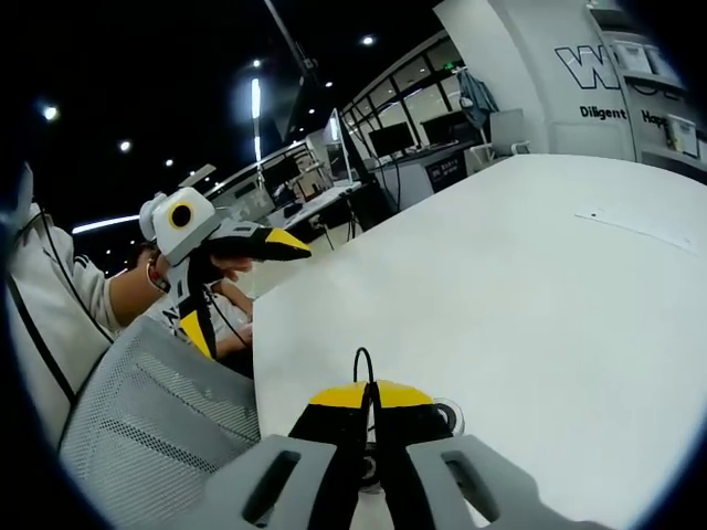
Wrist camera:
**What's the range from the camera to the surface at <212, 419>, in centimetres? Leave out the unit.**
18.5

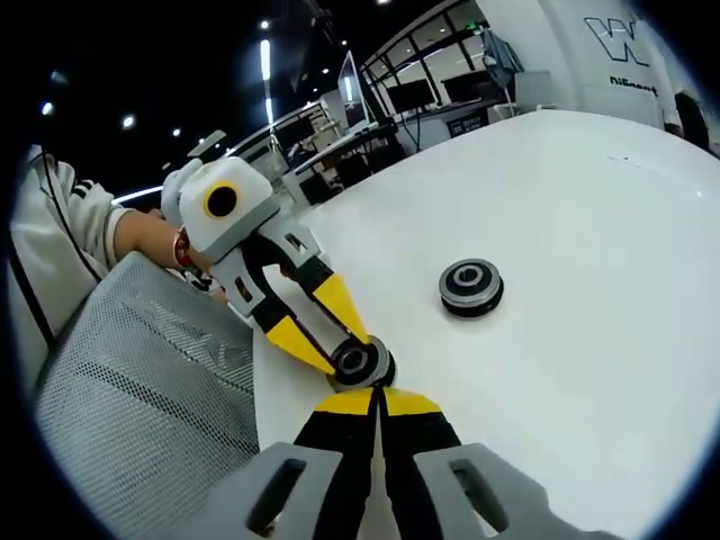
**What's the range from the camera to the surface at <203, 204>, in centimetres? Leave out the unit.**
11.3

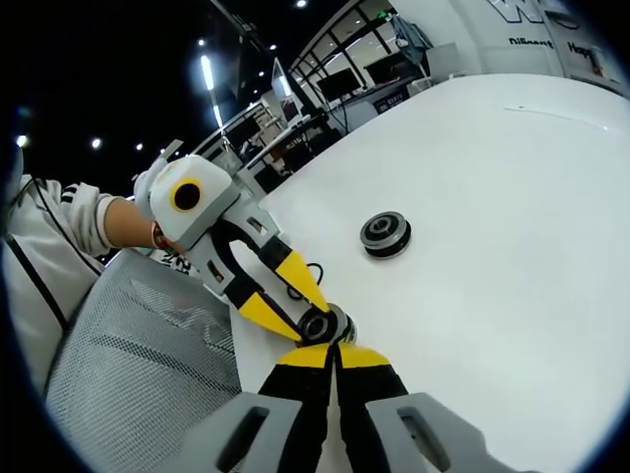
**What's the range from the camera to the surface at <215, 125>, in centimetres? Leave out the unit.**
448.3

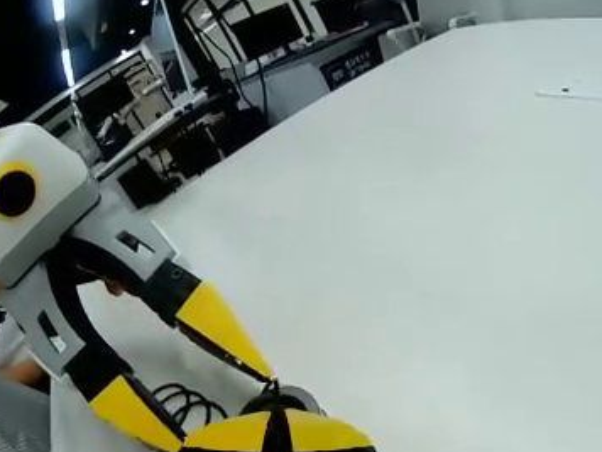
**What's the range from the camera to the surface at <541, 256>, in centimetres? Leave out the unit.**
16.5

